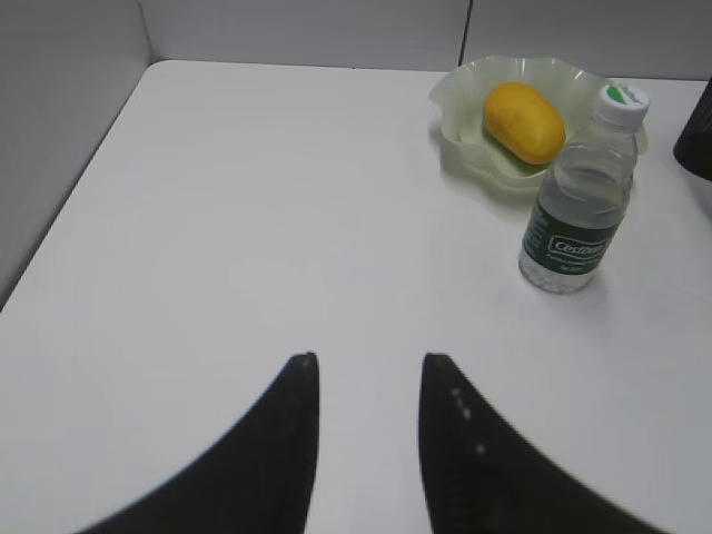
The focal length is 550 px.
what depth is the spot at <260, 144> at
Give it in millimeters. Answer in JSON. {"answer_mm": 582}
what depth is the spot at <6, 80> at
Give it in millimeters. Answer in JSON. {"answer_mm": 421}
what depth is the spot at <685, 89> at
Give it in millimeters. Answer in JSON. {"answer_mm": 686}
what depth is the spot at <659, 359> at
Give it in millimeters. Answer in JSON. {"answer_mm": 409}
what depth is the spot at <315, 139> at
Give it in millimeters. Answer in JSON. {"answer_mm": 591}
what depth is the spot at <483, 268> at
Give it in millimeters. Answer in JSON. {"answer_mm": 467}
